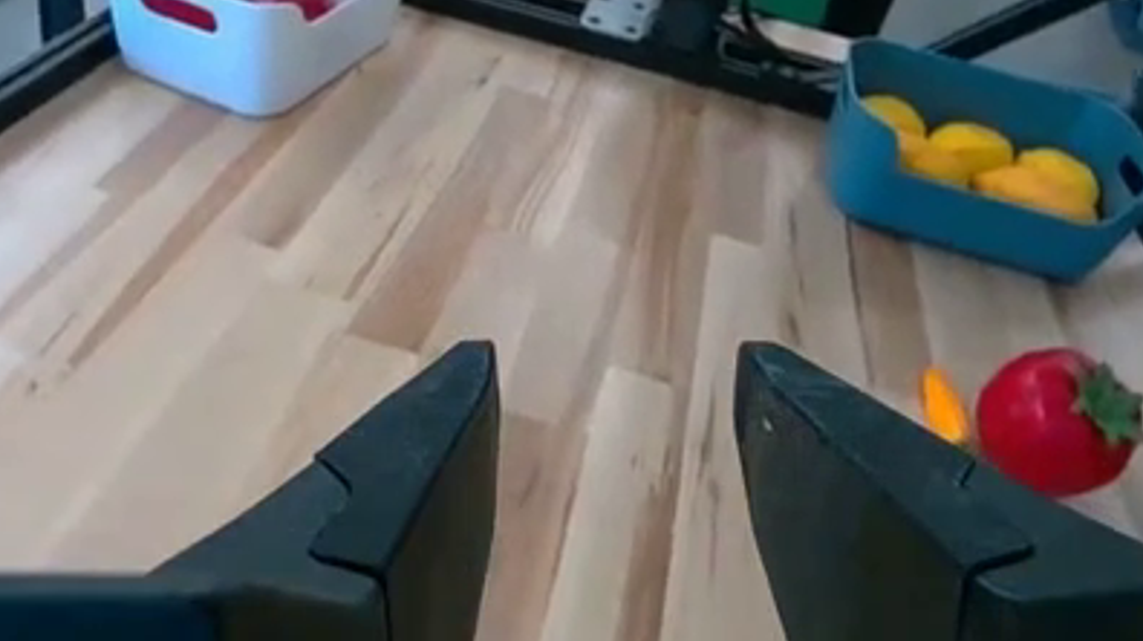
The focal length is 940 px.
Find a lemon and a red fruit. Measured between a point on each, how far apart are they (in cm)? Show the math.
Lemon: at (962, 137), depth ≈ 63.2 cm
Red fruit: at (1052, 411), depth ≈ 41.9 cm
Difference in the image plane ≈ 15.4 cm
Depth difference = 63.2 − 41.9 = 21.3 cm
Total distance = √(difference in the image plane² + depth difference²) = √(15.4² + 21.3²) = 26.3 cm
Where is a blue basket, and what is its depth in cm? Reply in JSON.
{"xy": [1046, 116], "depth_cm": 67.6}
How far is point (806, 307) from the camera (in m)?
0.537
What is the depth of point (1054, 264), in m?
0.594
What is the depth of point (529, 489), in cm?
39.7
